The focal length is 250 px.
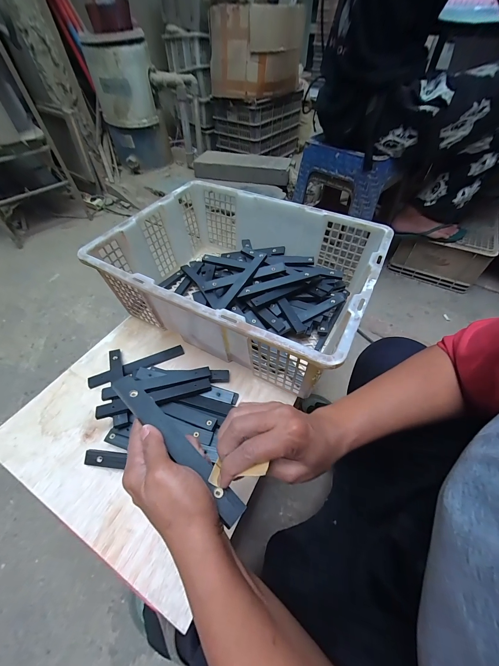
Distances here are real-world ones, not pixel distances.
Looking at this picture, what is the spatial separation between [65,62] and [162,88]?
44.0cm

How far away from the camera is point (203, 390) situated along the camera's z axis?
0.43 m

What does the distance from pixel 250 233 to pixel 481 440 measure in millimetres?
566

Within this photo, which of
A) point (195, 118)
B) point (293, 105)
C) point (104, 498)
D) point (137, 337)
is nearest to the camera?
point (104, 498)

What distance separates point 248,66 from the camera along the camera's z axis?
51.81 inches

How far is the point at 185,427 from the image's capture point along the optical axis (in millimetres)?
395

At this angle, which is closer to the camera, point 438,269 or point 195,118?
point 438,269

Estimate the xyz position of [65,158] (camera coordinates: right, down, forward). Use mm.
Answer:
(-1018, -967, 1408)

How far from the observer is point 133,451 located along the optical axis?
22.7 cm

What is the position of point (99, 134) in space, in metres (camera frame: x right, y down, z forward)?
(-0.866, -1.144, 1.463)

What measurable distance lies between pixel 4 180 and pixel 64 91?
0.54 metres

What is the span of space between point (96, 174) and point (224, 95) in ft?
2.94

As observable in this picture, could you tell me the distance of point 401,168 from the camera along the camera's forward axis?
2.745 ft

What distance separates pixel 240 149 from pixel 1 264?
5.116 feet

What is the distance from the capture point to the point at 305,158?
865mm

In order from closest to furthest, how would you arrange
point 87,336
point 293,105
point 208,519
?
point 208,519
point 87,336
point 293,105

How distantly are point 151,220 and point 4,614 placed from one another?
85.9 centimetres

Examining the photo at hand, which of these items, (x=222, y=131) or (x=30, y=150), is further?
(x=222, y=131)

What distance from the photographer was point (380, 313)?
39.72 inches

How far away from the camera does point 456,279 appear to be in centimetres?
107.1

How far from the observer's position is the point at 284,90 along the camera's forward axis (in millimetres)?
1653

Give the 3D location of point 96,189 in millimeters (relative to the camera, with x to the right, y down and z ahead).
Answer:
(-892, -833, 1477)

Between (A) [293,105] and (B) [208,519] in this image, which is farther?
(A) [293,105]
